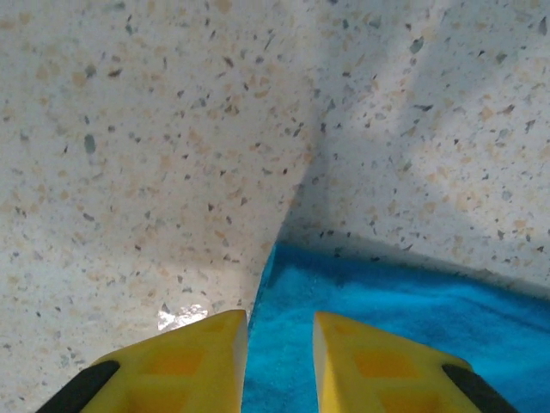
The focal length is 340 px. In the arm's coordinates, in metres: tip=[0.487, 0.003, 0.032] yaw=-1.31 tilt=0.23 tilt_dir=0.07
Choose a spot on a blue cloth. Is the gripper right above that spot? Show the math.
Blue cloth: at (493, 327)
Spot straight below the gripper: (277, 303)
Error right in the image ≈ 0.071 m
Error up in the image ≈ -0.010 m
Image right, in the arm's axes = (cos(yaw), sin(yaw)) = (cos(-1.31), sin(-1.31)) = (0.258, -0.966)
Image up, in the arm's axes = (-sin(yaw), cos(yaw)) = (0.966, 0.258)
Move = error right * image right + error up * image up = 0.071 * (0.258, -0.966) + (-0.010) * (0.966, 0.258) = (0.009, -0.071) m
Goal = tip + move = (0.487, 0.003) + (0.009, -0.071) = (0.496, -0.068) m
Distance to move = sqrt(0.009^2 + (-0.071)^2) = 0.072 m
Lined up (within 0.02 m)? 0.072 >= 0.02, so no
